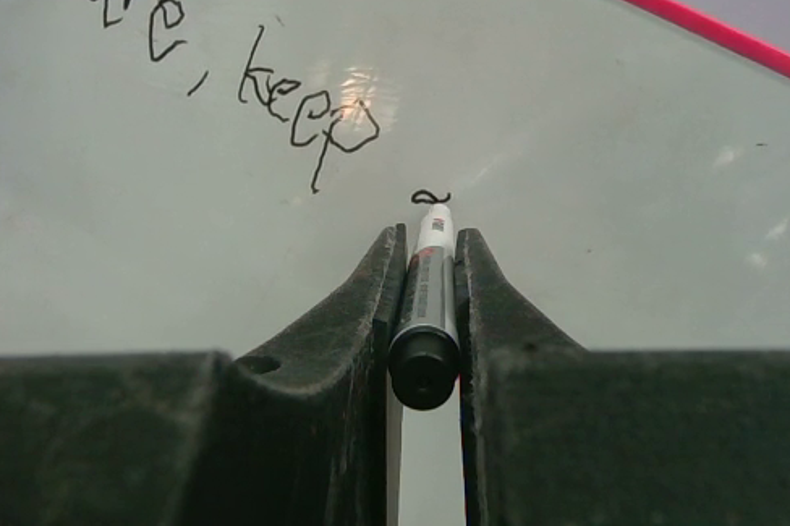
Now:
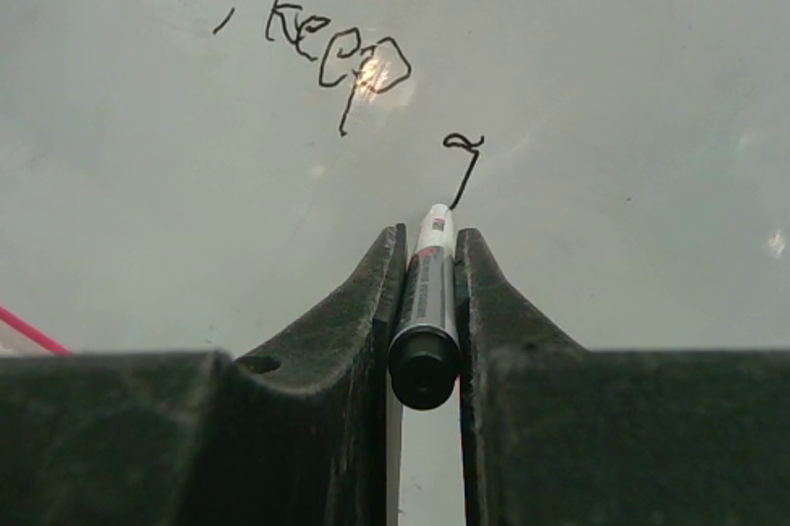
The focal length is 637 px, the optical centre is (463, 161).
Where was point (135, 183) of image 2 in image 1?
[111, 239]
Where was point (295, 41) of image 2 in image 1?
[267, 102]
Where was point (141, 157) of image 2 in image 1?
[117, 214]
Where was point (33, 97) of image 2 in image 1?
[9, 157]
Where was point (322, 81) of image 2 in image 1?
[294, 141]
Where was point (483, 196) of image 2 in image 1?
hidden
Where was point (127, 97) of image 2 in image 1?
[102, 156]
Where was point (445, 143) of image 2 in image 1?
[414, 199]
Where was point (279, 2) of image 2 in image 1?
[251, 66]
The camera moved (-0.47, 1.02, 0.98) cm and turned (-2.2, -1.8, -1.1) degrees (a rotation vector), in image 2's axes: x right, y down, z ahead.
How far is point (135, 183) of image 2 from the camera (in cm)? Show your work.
Same point in image 1: (111, 239)
Lens distortion: small
Corrected for the turn = (111, 239) rotated by (2.2, 1.8, 1.1) degrees = (137, 207)
Parallax in y = 207 − 183 = 24 px
Pixels from centre = 207 − 161 = 46 px
Depth = (focal length × move down − pixels from centre × move ahead) ÷ parallax = (637 × 1.02 − 46 × 0.98) ÷ 24 = (649.74 − 45.08) ÷ 24 = 604.66 ÷ 24 = 25.2 cm
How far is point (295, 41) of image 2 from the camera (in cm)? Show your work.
Same point in image 1: (267, 102)
Lens distortion: small
Corrected for the turn = (267, 102) rotated by (2.2, 1.8, 1.1) degrees = (289, 74)
Parallax in y = 74 − 41 = 33 px
Pixels from centre = 74 − 161 = -87 px
Depth = (focal length × move down − pixels from centre × move ahead) ÷ parallax = (637 × 1.02 − (-87) × 0.98) ÷ 33 = (649.74 − (-85.26)) ÷ 33 = 735 ÷ 33 = 22.3 cm
